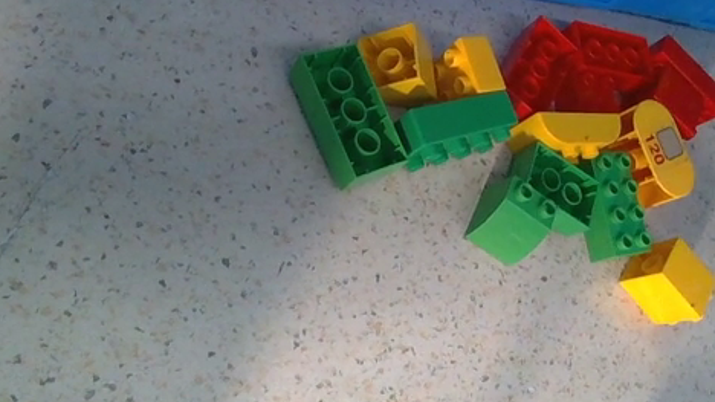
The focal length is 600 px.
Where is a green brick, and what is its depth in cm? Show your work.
Location: (349, 118)
Edge pixels: (319, 52), (375, 178)
Apparent size = √((375 - 319)² + (178 - 52)²) = 138 px
Physical size ≈ 6.6 cm
Distance from the camera = focal length · physical size / apparent size = 600 · 6.6 / 138 = 28.7 cm
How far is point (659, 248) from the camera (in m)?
0.356
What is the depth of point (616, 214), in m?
0.343
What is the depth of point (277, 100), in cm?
28.8
